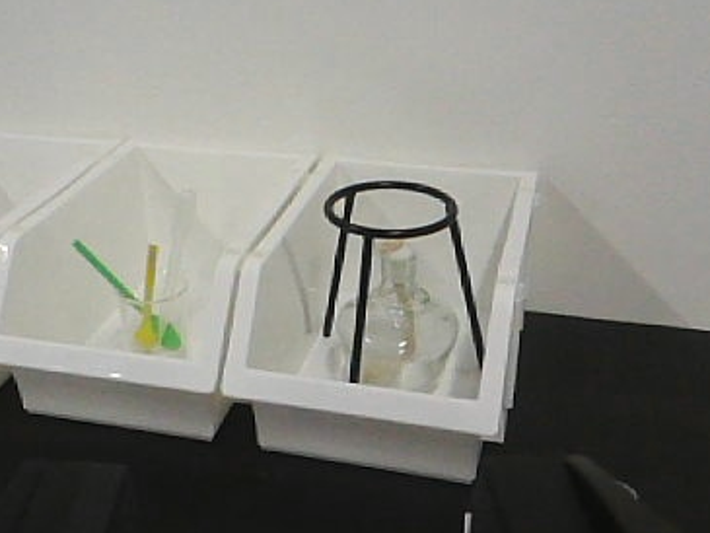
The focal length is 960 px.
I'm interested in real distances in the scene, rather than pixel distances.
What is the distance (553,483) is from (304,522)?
1.431ft

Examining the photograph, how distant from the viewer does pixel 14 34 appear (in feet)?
2.396

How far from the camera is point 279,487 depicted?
55.0 centimetres

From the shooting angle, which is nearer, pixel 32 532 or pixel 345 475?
pixel 32 532

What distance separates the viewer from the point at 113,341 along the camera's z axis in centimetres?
68.5

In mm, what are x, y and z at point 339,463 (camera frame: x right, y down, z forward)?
(-10, 118, 570)

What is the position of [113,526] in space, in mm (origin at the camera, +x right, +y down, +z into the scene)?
(-25, 27, 98)

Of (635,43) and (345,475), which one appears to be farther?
(635,43)

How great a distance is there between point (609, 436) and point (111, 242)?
0.372 metres

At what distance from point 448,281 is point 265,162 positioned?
18.2 centimetres

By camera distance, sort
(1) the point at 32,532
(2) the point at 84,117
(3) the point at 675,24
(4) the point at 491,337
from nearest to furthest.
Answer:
(1) the point at 32,532 → (4) the point at 491,337 → (3) the point at 675,24 → (2) the point at 84,117

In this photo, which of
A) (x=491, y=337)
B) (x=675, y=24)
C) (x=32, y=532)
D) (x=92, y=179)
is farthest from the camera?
(x=92, y=179)

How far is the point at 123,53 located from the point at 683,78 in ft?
1.304

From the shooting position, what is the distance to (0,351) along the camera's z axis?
1.857ft

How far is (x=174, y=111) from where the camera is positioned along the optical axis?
0.731 metres

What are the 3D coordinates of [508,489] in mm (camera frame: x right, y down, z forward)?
(16, 24, 105)

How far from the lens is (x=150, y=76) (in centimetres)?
72.1

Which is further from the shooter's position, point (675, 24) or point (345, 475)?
point (675, 24)

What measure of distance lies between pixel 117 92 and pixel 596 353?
0.405m

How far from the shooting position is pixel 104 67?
72.6 centimetres

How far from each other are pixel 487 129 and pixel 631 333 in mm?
183

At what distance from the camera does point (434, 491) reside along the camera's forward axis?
1.802 feet

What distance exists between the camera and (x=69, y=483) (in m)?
0.102
